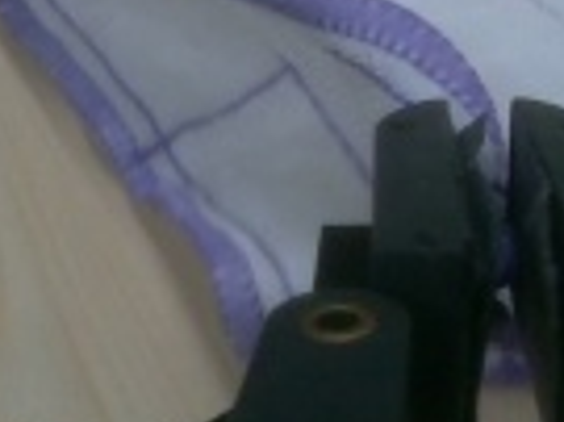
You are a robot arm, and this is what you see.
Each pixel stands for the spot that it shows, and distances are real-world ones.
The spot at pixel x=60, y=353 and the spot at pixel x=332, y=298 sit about 11.6 cm from each other.
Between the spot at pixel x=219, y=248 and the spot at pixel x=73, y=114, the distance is 5.4 cm.
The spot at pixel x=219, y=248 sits 17.3 cm from the camera.
